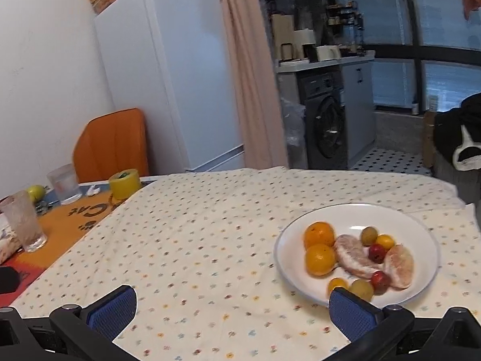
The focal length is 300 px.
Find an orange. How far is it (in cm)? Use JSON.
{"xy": [320, 233], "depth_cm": 37.4}
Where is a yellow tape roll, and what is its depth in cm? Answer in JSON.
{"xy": [124, 184], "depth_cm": 70.3}
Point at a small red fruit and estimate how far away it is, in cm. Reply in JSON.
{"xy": [376, 251], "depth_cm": 34.4}
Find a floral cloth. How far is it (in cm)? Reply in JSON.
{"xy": [192, 240], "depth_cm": 49.1}
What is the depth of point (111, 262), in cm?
46.5
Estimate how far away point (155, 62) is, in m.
1.059
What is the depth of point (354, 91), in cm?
211.8
